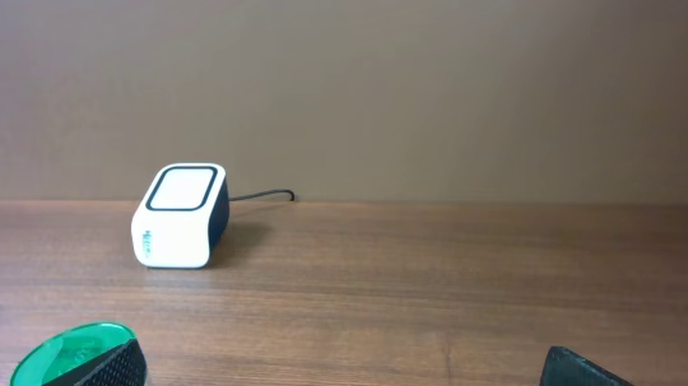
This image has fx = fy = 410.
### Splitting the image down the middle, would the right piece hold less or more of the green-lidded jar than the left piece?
less

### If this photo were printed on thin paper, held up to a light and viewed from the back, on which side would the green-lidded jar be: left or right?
right

